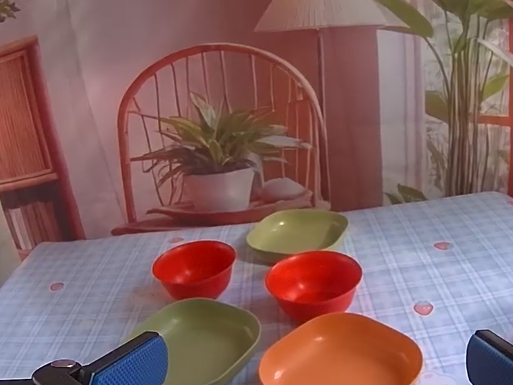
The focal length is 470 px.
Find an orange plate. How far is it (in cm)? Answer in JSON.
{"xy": [339, 372], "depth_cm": 46.5}
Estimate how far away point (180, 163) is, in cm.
88.4
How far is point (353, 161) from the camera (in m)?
0.93
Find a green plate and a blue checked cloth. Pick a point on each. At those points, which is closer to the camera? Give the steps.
Green plate: pixel (288, 232), depth ≈ 75.9 cm
Blue checked cloth: pixel (450, 269), depth ≈ 62.8 cm
Comparison: 62.8 < 75.9
Closer: blue checked cloth
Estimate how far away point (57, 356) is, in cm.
51.3
